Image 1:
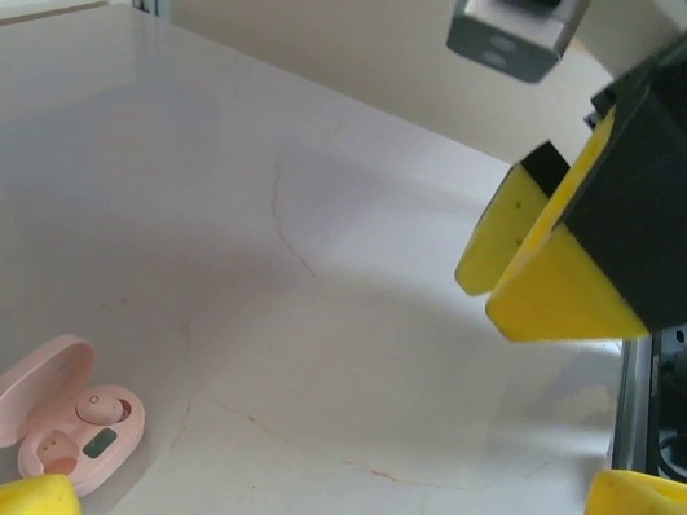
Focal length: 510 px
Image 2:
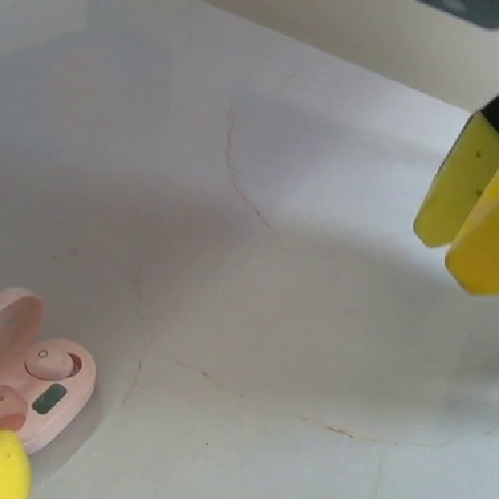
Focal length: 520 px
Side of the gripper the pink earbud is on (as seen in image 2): left
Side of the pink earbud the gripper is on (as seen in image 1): right
